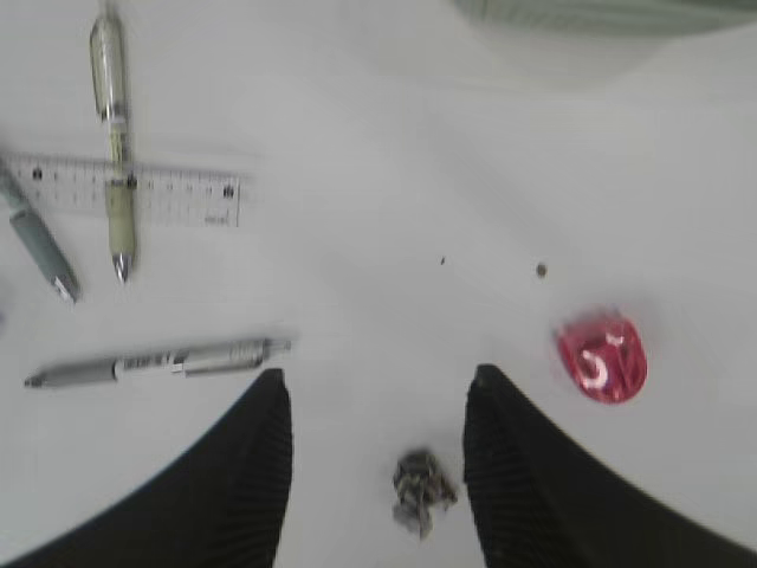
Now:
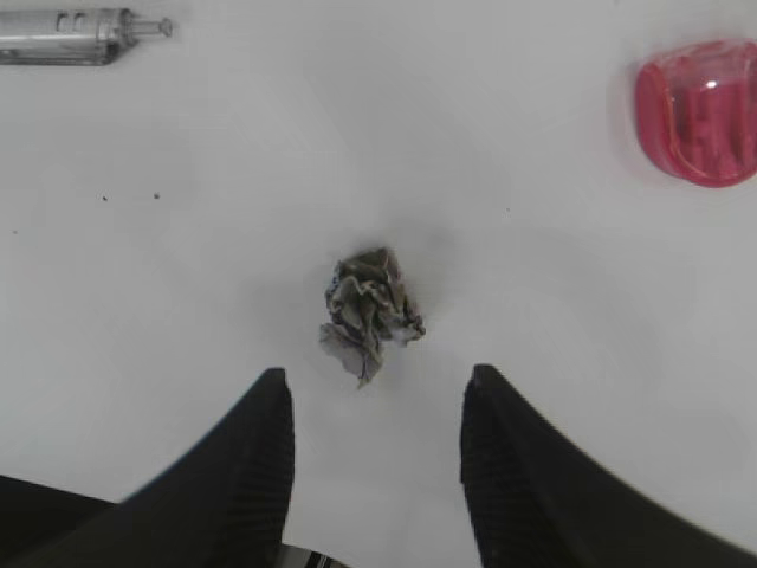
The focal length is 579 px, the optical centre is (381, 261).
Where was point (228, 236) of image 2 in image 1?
[331, 451]
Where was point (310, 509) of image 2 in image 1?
out of view
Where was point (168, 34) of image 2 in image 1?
[289, 349]
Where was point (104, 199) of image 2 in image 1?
hidden
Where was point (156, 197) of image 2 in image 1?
hidden
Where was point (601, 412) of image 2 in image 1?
hidden
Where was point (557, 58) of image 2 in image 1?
[509, 331]
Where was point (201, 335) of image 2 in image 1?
[319, 513]
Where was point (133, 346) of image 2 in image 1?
hidden
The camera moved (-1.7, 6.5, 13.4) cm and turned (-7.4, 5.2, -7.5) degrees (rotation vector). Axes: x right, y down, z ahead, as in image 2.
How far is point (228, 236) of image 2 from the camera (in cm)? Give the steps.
Same point in image 1: (331, 451)
Lens distortion: small
With the camera's turn undone = (331, 451) rotated by (7.4, -5.2, 7.5) degrees = (261, 362)
Parallax in y = 362 - 236 = 126 px
Pixels from centre = 362 - 261 = 101 px
Depth = (focal length * move down - pixels from centre * move ahead) / parallax = (579 * 6.5 - 101 * 13.4) / 126 = (3763.5 - 1353.4) / 126 = 2410.1 / 126 = 19.1 cm
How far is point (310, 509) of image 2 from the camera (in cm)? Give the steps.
Same point in image 1: out of view, so can't triangulate
Estimated depth ~ 22.4 cm
